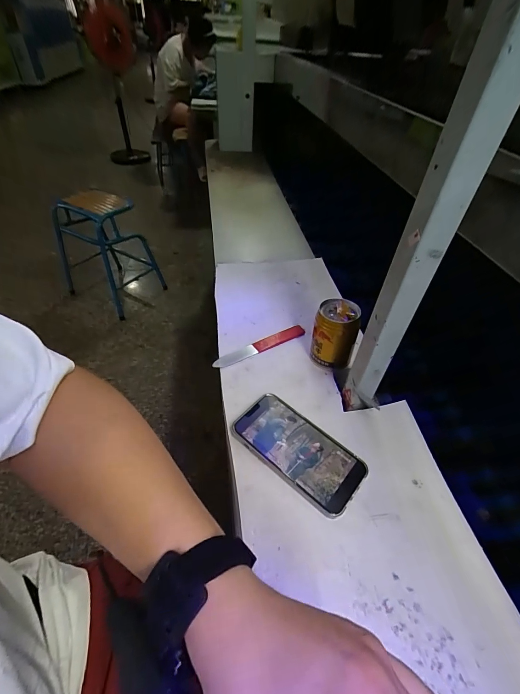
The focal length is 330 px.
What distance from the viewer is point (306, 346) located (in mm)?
533

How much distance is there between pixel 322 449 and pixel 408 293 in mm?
208

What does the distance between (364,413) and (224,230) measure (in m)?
1.22

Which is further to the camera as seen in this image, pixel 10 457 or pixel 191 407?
pixel 191 407

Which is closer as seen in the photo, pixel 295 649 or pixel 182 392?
pixel 295 649

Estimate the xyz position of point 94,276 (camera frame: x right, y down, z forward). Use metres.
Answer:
(-0.867, -0.369, 1.706)

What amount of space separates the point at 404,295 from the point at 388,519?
24.4cm

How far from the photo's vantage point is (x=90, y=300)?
1751mm

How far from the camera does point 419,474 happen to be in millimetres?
390

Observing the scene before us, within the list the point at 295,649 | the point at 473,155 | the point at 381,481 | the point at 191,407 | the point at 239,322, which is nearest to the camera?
the point at 295,649

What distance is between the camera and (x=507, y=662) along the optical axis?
27.9cm

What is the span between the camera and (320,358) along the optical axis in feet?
1.58

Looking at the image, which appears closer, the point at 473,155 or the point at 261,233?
the point at 473,155

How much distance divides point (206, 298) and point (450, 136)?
4.704 feet

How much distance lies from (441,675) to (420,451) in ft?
0.66

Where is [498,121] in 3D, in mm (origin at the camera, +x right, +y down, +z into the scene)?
(158, -149, 216)

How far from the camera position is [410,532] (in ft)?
1.15

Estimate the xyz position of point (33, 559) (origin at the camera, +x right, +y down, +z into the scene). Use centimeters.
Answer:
(-28.2, 26.4, 40.6)

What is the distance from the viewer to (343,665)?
15.1 centimetres

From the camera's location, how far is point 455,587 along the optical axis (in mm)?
317

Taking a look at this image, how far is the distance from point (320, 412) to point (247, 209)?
1.04 metres

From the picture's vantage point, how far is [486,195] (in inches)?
12.54

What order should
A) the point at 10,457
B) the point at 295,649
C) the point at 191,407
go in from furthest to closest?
1. the point at 191,407
2. the point at 10,457
3. the point at 295,649
